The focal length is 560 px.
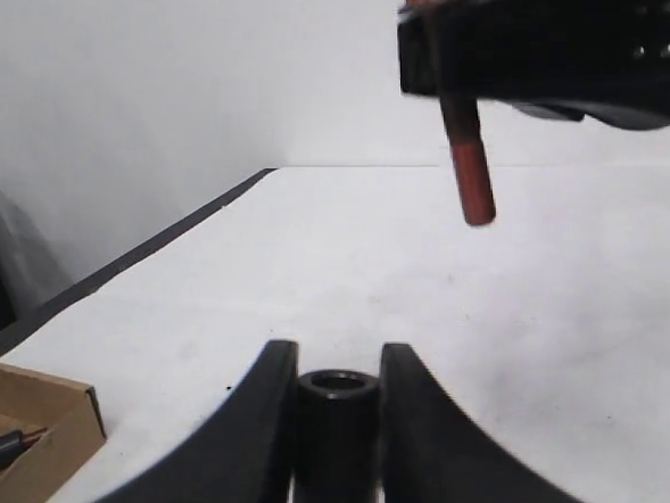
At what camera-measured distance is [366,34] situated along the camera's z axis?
0.701 metres

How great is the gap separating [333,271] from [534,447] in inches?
10.16

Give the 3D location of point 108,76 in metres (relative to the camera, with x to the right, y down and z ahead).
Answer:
(-0.365, -0.282, 0.903)

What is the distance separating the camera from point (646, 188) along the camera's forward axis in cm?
59.6

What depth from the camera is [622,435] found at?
0.314m

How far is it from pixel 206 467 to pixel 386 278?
43.7 centimetres

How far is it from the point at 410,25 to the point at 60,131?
1019 mm

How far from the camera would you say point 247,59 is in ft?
2.587

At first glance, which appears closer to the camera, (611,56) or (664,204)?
(611,56)

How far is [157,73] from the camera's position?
33.92 inches

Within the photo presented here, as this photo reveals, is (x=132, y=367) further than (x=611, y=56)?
Yes

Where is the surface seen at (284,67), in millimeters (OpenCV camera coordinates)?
(-69, -255, 772)

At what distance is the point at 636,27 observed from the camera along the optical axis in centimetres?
15.6

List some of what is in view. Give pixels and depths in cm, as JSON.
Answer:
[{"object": "short black cylindrical sleeve", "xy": [335, 442], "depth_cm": 10.6}]

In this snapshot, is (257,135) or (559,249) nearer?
(559,249)

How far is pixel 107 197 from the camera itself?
1053 mm

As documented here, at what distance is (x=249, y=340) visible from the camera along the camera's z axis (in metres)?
0.447

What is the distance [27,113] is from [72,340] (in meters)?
0.711
